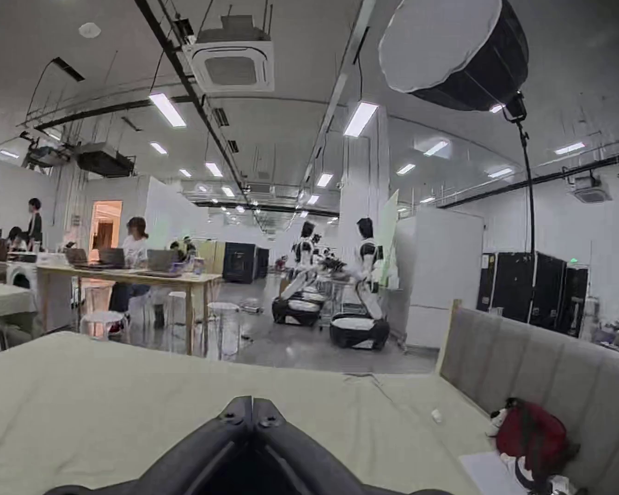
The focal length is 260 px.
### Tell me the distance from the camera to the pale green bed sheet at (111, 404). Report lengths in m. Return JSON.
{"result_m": 0.5}

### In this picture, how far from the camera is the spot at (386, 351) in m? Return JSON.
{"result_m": 2.9}

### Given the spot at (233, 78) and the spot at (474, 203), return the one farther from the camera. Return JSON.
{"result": "spot at (474, 203)"}

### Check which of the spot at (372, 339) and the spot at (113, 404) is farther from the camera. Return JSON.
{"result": "spot at (372, 339)"}

